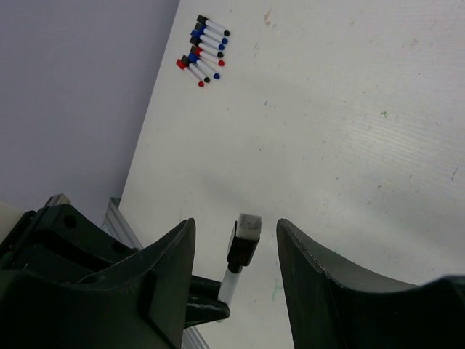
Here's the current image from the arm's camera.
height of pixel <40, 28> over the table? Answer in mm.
219 mm
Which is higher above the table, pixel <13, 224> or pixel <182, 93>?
pixel <13, 224>
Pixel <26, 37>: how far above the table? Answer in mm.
237 mm
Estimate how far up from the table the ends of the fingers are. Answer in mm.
175 mm
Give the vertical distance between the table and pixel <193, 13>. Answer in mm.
0 mm
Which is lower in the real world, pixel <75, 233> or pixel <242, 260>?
pixel <242, 260>
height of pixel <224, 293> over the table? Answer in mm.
154 mm
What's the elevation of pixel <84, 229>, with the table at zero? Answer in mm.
226 mm
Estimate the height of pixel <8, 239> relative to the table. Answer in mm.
260 mm
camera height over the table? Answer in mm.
278 mm
